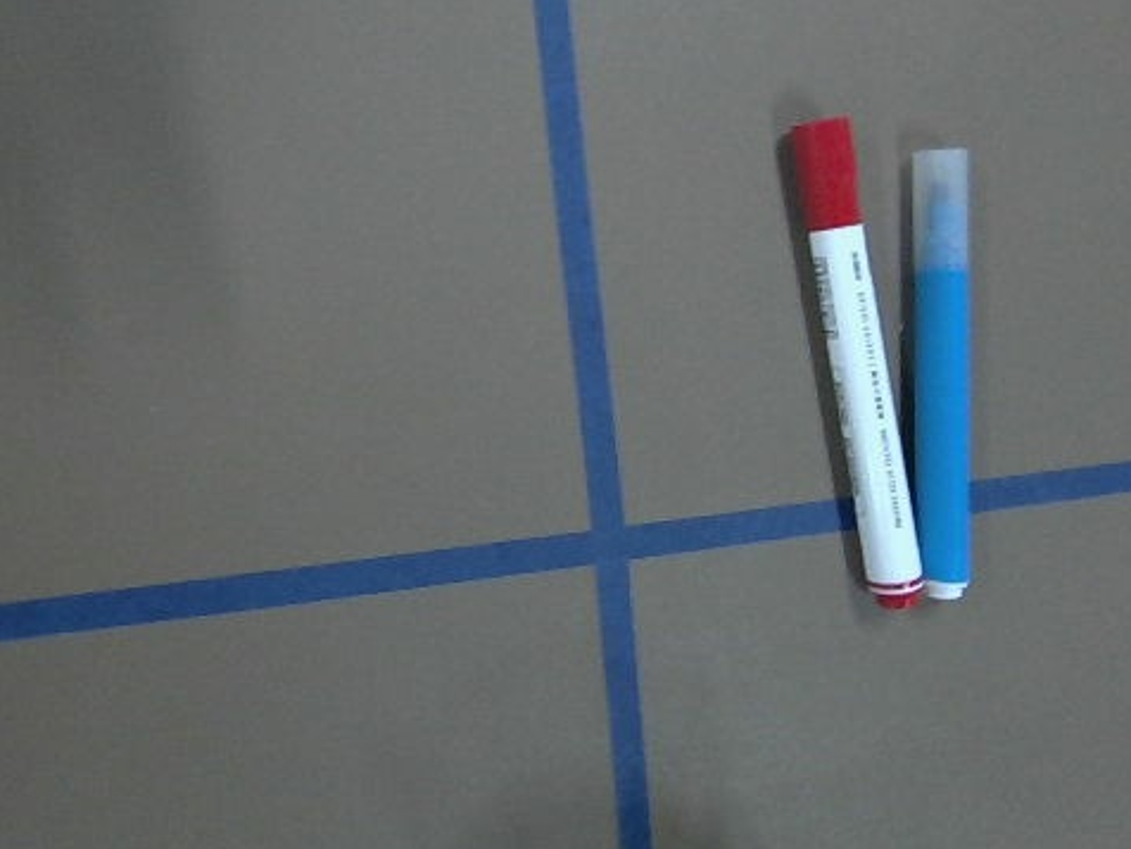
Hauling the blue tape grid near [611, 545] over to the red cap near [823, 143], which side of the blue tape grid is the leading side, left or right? Right
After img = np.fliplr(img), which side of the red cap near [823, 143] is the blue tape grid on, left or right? Right
